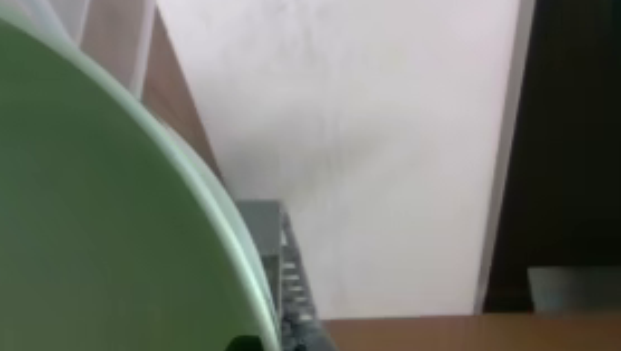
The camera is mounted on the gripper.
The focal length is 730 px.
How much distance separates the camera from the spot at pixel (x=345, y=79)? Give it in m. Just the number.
0.804
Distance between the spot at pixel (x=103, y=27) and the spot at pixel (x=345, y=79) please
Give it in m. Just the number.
0.478
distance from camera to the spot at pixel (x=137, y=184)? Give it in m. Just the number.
0.122
